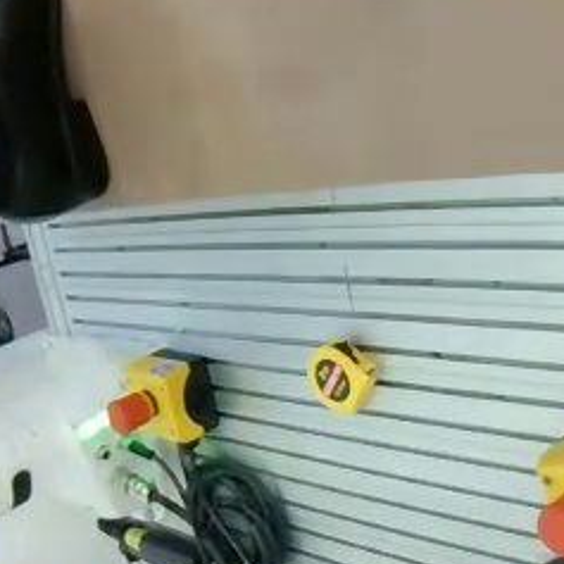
A speaker who always confuses left and right asks for 'the right one' of the black shoe seen at (32,139) and the tape measure seen at (343,377) in this picture. Which do they actually want, the black shoe seen at (32,139) or the tape measure seen at (343,377)?

the black shoe

If you traced a finger across the picture starting from its right side, would it hit the black shoe seen at (32,139) after the tape measure seen at (343,377)?

yes

